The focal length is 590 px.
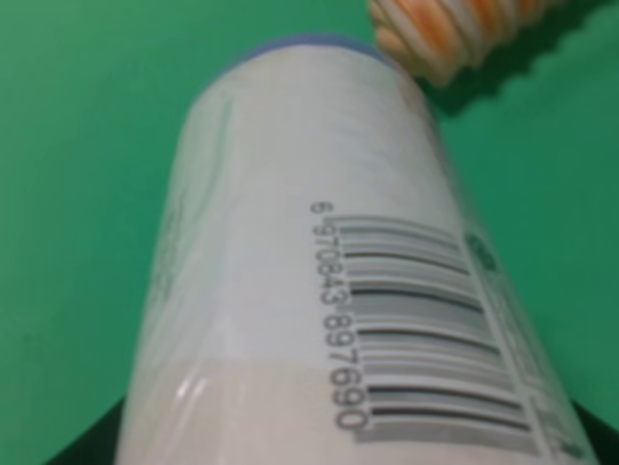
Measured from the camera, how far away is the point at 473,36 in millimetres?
232

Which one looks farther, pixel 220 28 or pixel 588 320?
pixel 220 28

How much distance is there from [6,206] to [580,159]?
251 millimetres

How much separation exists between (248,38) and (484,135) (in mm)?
119

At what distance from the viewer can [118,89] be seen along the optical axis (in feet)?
0.924

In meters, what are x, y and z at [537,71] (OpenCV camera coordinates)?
(0.101, -0.071, 0.263)

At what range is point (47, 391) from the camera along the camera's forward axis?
244mm

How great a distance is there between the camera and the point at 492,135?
0.256m

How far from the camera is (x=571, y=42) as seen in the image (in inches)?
10.45

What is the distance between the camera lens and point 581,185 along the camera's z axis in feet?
0.807

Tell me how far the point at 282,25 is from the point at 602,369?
202 mm

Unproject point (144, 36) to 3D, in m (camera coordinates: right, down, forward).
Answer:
(-0.080, -0.095, 0.289)

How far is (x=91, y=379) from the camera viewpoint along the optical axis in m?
0.244

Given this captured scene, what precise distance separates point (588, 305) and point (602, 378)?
0.028 metres

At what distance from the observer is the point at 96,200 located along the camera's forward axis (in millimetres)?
266

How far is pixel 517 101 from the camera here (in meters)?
0.260

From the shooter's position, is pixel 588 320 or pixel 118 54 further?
pixel 118 54

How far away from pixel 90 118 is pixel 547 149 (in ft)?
0.673

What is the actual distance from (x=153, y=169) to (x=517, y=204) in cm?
15.9

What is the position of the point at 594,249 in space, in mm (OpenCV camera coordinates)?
(114, 7, 238)

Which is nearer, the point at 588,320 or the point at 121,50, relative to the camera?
the point at 588,320
